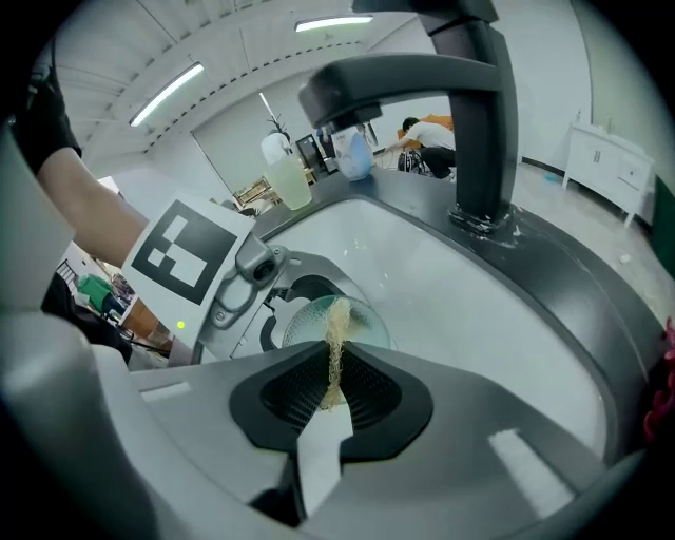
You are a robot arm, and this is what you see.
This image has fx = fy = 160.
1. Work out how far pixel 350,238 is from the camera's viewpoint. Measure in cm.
20.8cm
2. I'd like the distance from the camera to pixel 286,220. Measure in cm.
31.0cm
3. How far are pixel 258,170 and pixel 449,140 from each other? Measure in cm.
369.9cm
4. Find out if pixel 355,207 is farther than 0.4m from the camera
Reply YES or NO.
NO
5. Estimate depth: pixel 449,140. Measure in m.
1.330m
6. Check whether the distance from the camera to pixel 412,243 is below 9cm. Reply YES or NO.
NO
